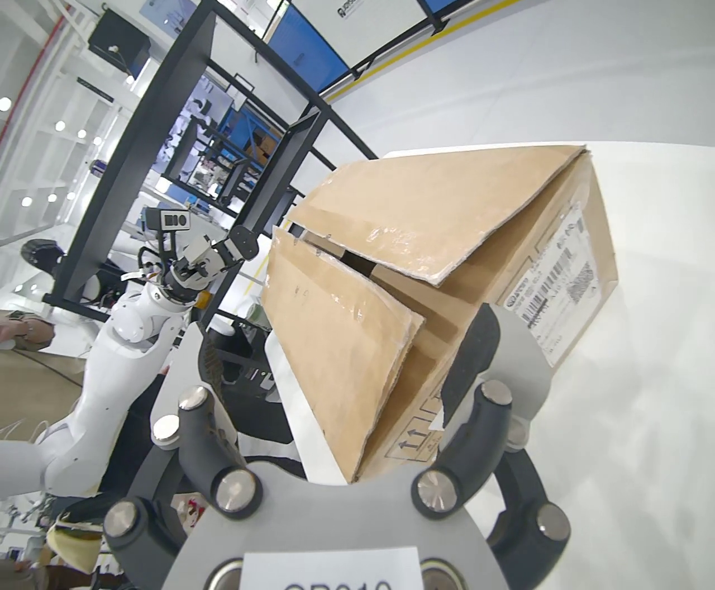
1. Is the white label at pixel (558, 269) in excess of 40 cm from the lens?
No
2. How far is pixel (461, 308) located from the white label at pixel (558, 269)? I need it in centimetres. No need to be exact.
8 cm
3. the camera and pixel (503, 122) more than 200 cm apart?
No
